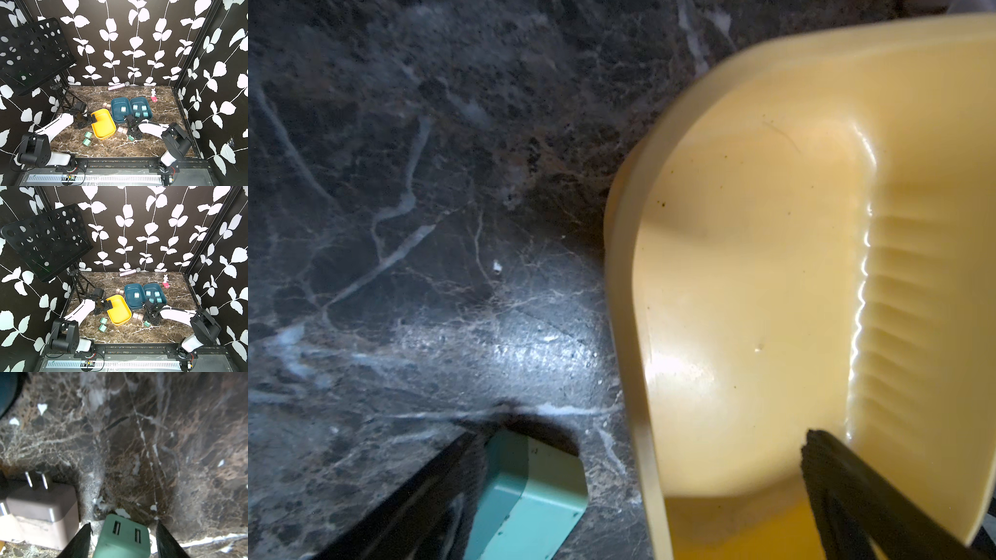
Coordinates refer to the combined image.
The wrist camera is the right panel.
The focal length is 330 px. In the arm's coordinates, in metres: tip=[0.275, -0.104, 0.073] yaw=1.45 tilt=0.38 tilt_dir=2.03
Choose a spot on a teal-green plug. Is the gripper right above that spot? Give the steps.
Teal-green plug: pixel (528, 497)
Spot straight below the gripper: (640, 447)
Gap right in the image ~ -0.034 m
Gap up in the image ~ -0.042 m
Image right, in the arm's axes = (cos(yaw), sin(yaw)) = (cos(1.45), sin(1.45)) = (0.121, 0.993)
Image up, in the arm's axes = (-sin(yaw), cos(yaw)) = (-0.993, 0.121)
Move = gap right * image right + gap up * image up = -0.034 * (0.121, 0.993) + (-0.042) * (-0.993, 0.121) = (0.038, -0.039) m
New position = tip + move = (0.275, -0.104) + (0.038, -0.039) = (0.313, -0.143) m
Distance to move = sqrt(0.038**2 + (-0.039)**2) = 0.054 m
Lined up (within 0.02 m)? 0.054 >= 0.02, so no
